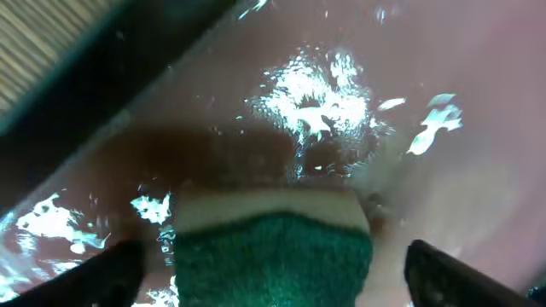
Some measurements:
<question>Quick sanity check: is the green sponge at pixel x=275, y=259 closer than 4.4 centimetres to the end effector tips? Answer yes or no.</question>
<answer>yes</answer>
